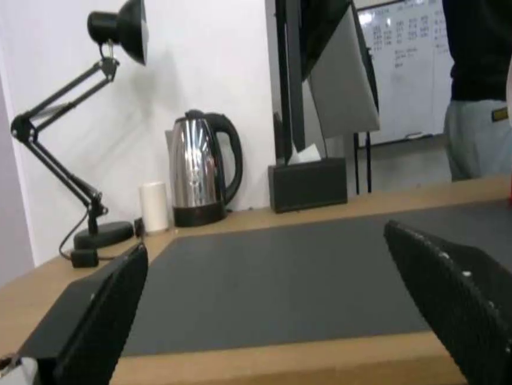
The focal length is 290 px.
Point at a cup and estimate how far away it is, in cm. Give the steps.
Position in the image: (151, 192)
Edges: (141, 209), (166, 206)
Size in pixels = √((166 - 141)² + (209 - 206)²) = 25 px
Actual size ≈ 6.2 cm
Depth = focal length · actual size / size in pixels = 290 · 6.2 / 25 = 71.9 cm
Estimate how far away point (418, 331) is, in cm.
22.0
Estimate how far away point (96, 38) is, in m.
0.66
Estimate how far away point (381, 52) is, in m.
2.51
